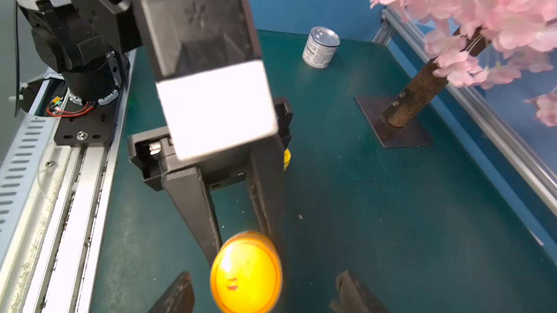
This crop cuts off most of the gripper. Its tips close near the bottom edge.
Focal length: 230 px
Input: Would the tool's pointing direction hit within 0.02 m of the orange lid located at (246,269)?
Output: yes
